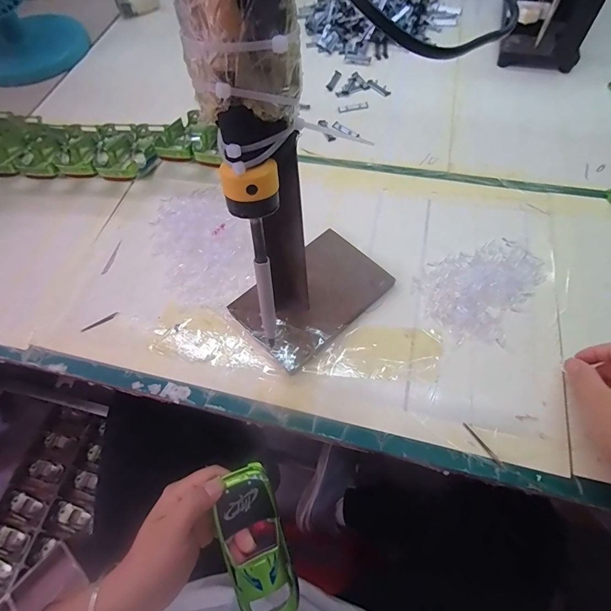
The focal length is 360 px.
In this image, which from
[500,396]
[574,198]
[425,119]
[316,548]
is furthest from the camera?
[316,548]

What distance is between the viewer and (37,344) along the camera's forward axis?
0.370 m

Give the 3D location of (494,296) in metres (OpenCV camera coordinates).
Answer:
(0.195, -0.009, 0.368)

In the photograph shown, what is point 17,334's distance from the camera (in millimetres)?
387

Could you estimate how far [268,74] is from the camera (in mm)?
143

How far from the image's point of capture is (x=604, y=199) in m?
0.419

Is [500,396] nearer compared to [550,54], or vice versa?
[500,396]

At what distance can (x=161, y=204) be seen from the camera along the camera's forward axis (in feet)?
1.495

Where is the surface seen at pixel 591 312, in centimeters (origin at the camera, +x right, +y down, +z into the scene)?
(28.6, 0.7, 35.8)

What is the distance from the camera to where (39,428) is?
3.521ft

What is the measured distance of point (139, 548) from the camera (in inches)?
10.50

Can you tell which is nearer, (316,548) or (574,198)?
(574,198)

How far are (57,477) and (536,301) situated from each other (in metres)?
1.227

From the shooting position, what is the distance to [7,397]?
3.625 feet

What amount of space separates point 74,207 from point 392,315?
427 millimetres

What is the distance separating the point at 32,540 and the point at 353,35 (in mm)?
1372

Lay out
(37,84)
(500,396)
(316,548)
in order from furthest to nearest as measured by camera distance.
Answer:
(316,548), (37,84), (500,396)

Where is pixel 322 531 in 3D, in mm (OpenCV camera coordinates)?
(35, 450, 710)

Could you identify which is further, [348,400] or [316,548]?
[316,548]

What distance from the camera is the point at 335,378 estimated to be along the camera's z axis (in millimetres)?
340

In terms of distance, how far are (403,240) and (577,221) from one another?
0.197 m

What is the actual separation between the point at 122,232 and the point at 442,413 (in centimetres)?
41.4

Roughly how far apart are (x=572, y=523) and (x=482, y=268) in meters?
0.348
